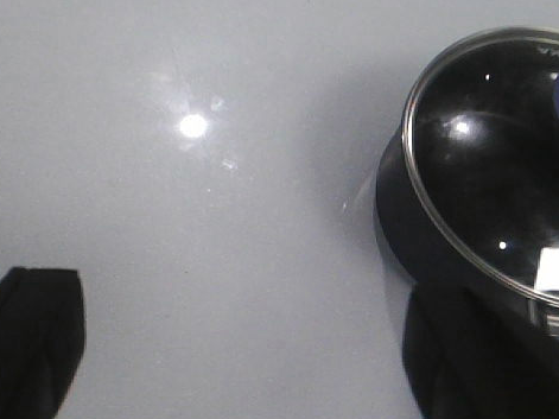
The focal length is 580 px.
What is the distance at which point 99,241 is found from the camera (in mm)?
378

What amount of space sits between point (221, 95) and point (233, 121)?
24mm

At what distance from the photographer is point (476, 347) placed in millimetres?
92

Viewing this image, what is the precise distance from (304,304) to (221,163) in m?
0.11

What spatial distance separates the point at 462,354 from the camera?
0.09 meters

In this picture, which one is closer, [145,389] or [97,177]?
[145,389]

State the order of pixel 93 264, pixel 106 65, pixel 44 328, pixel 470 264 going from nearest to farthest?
pixel 44 328, pixel 470 264, pixel 93 264, pixel 106 65

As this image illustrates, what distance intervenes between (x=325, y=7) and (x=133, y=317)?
28.2 centimetres

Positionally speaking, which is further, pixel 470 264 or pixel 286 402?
pixel 286 402

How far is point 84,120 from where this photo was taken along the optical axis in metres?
0.41

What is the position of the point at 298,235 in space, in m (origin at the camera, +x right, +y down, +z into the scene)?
(0.013, 0.017, 0.392)

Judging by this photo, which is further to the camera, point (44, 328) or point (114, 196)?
point (114, 196)

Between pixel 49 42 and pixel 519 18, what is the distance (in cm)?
37.2

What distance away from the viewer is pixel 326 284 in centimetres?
38.2

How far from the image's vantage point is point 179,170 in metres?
0.40

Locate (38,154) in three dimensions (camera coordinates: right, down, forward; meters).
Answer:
(-0.167, -0.038, 0.395)

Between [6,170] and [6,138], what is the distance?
2.5 centimetres

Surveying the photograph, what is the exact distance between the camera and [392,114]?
1.424 feet

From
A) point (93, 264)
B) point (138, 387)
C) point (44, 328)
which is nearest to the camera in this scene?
point (44, 328)

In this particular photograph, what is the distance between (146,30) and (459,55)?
233 mm

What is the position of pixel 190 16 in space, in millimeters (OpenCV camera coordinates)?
(-70, -152, 450)

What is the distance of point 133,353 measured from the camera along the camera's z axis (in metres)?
0.35

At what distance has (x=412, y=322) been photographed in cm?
10.8
